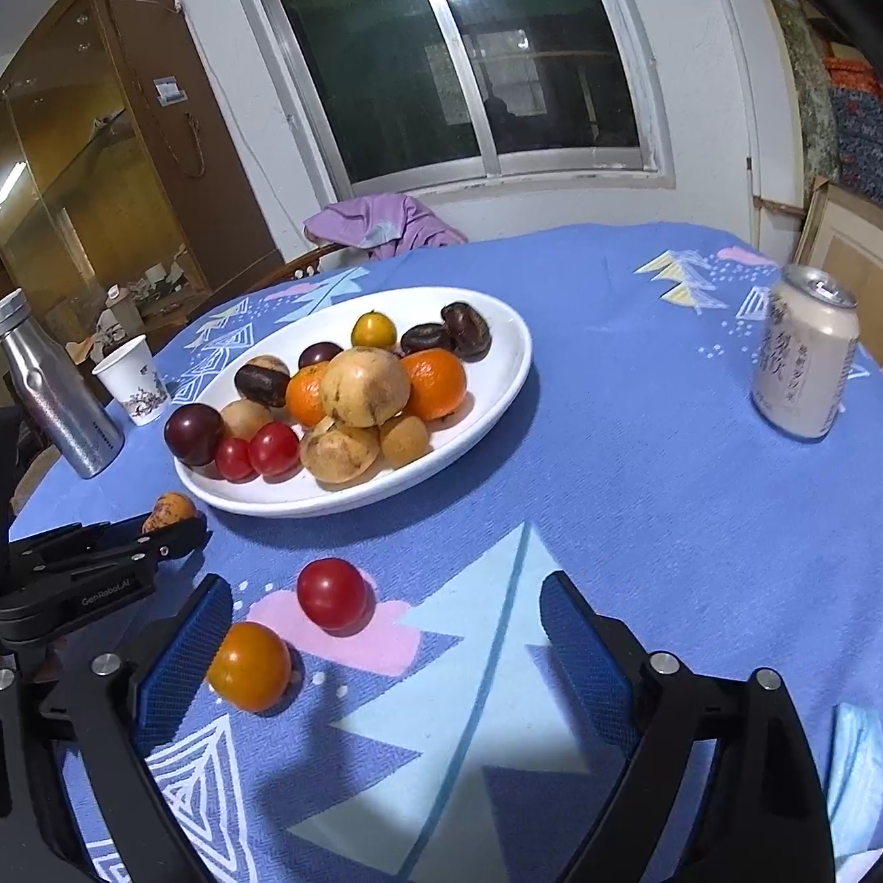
**Is the red tomato more than 1.6 centimeters wide, edge to edge?**
yes

**Can you see whether the small orange fruit or the plate is farther from the camera?**
the plate

